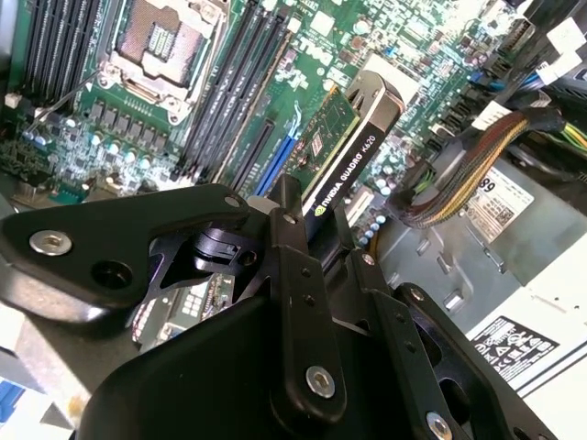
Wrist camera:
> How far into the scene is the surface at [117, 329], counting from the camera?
6.6 centimetres
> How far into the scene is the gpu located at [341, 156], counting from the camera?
12.9 centimetres
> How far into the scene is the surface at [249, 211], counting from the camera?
11.2 centimetres
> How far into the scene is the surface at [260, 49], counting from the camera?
26.1 centimetres
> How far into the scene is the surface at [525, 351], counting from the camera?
21.8 centimetres
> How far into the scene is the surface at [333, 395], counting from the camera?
6.3 centimetres
